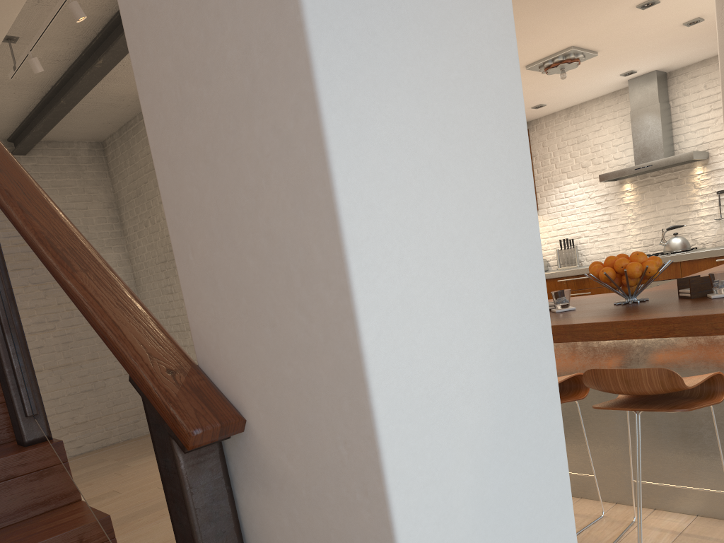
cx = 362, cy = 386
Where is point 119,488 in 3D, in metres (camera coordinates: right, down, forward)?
(-0.55, 0.23, 1.40)

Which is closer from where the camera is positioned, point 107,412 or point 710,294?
point 107,412

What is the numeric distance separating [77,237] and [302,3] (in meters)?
0.82

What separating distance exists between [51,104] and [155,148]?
4.73 m

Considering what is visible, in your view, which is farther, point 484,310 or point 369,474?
point 484,310

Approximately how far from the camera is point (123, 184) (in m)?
6.14

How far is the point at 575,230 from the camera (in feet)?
25.4

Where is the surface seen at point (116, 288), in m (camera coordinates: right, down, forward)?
(-0.48, -0.19, 1.21)

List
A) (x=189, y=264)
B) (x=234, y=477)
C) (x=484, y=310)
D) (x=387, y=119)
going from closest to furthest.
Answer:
1. (x=387, y=119)
2. (x=484, y=310)
3. (x=189, y=264)
4. (x=234, y=477)

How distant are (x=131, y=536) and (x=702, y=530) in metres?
2.21

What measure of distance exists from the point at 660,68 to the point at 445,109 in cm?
685

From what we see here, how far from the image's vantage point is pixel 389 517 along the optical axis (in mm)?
819

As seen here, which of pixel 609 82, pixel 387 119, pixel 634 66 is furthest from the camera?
pixel 609 82

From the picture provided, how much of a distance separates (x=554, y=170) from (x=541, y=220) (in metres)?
0.63

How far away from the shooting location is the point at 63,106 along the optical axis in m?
4.70

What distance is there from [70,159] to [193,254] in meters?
6.00

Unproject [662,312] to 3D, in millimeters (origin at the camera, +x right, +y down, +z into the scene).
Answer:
(1105, -270, 2263)

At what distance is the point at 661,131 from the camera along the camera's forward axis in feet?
21.3

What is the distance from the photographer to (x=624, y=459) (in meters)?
2.81

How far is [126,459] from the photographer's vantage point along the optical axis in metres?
1.32

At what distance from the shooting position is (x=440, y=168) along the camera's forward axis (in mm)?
872

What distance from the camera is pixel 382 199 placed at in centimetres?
80

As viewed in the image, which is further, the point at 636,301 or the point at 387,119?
the point at 636,301
